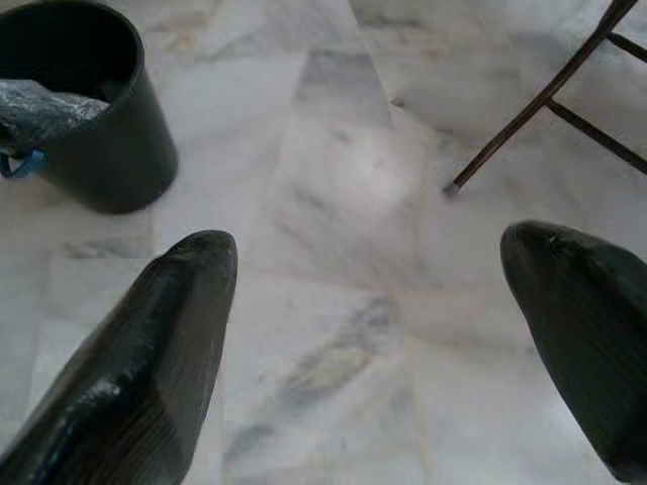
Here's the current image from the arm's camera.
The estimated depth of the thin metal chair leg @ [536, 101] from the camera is 756mm.
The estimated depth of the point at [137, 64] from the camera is 623mm.
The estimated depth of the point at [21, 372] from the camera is 733mm.
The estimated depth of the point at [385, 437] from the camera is 675mm.
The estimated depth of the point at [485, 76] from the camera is 972mm.
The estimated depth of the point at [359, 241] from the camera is 819mm.
